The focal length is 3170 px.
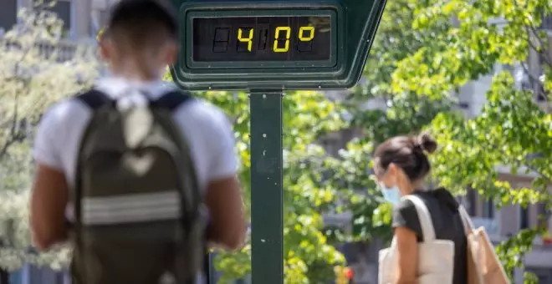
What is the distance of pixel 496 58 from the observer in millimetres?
33970

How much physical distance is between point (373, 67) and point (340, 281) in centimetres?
805

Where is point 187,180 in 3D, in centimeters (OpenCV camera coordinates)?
(-21, 9, 762)

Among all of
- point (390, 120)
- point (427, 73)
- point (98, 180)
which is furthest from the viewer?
point (390, 120)

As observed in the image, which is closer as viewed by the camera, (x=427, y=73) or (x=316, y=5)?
(x=316, y=5)

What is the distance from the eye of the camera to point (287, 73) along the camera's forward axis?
46.9 ft

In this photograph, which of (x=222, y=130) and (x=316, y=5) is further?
(x=316, y=5)

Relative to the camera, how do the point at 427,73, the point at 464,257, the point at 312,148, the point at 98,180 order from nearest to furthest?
the point at 98,180
the point at 464,257
the point at 427,73
the point at 312,148

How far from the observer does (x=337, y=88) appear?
48.0ft

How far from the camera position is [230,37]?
1437 centimetres

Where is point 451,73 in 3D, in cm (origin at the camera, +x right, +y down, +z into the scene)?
(191, -74, 3462)

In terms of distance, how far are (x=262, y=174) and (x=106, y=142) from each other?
6.46 metres

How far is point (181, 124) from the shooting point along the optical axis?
773 cm

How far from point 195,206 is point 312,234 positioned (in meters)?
36.3

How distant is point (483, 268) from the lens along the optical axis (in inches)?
504

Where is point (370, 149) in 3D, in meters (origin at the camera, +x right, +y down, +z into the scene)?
(1.62, 0.14, 54.58)

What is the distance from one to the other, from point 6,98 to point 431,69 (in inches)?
837

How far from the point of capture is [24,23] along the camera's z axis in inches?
2397

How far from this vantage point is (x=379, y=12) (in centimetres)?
1472

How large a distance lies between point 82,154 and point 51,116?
0.14m

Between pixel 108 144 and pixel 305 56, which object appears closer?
pixel 108 144

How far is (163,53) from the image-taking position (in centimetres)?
798
